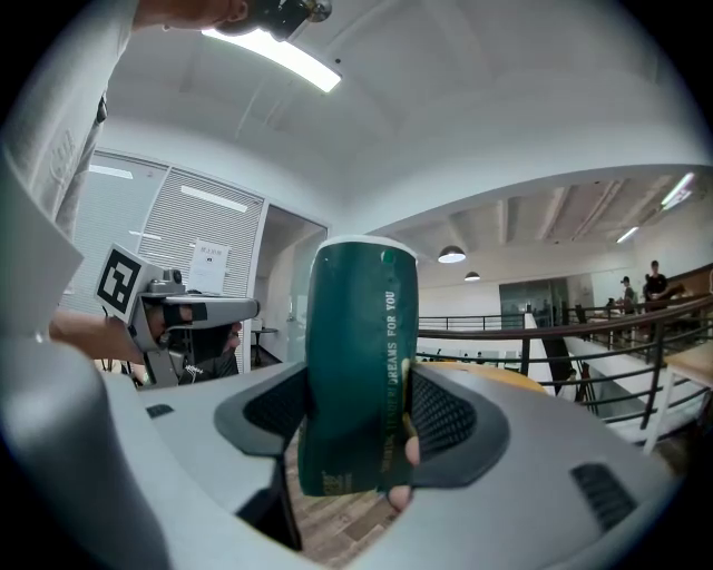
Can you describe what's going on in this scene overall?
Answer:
A gripper holds an upright item in its jaws in a bright indoor space with white walls and a high ceiling. A person stands close by on the left, near another device with a black-and-white square marker. On the right, railings run along an open area where other people can be seen in the background.
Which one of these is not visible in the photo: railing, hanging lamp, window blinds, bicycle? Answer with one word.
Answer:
Bicycle
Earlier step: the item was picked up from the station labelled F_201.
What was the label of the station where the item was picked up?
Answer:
Station F_201
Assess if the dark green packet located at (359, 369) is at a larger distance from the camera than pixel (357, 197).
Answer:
no
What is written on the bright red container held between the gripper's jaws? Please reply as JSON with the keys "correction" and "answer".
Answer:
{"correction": "The container is dark green, not bright red.", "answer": "Its vertical lettering includes the words DREAMS FOR YOU."}
